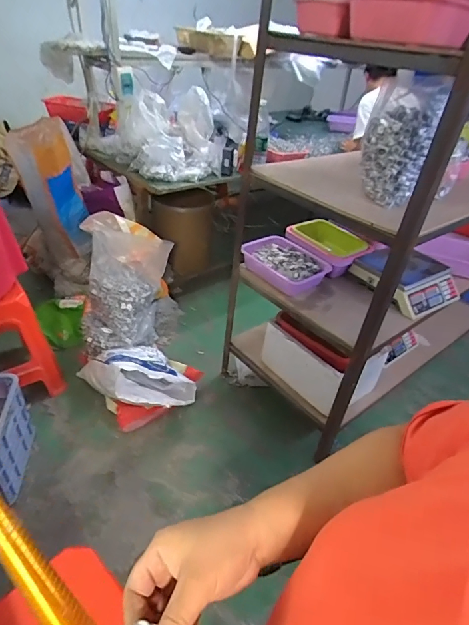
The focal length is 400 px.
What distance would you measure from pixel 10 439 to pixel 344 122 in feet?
7.183

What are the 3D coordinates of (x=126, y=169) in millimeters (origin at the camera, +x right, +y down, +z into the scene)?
(-504, -666, 1857)

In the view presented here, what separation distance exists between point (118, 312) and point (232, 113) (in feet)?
4.399

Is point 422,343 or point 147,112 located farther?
point 147,112

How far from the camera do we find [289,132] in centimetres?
232.0

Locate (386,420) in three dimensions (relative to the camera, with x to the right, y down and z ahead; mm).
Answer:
(610, 431, 1597)

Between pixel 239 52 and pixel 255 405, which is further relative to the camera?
pixel 239 52

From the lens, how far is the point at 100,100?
2.184m

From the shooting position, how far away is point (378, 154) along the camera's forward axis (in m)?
1.000

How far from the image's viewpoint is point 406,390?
5.907ft

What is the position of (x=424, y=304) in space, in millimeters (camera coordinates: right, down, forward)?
(593, -24, 1247)

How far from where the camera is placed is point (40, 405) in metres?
1.611

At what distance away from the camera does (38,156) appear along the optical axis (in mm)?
1716

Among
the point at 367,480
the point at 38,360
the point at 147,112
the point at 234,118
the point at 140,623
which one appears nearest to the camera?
the point at 140,623

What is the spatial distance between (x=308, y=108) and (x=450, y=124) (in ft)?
6.022

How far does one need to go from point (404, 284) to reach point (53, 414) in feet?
4.592

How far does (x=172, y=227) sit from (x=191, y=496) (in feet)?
4.754

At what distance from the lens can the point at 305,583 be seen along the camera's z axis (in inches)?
10.46

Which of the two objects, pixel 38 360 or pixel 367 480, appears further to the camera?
pixel 38 360

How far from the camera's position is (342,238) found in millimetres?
1560

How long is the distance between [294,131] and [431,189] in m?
1.710

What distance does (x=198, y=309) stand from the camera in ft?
7.284

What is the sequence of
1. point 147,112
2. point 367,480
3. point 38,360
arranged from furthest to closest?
point 147,112, point 38,360, point 367,480
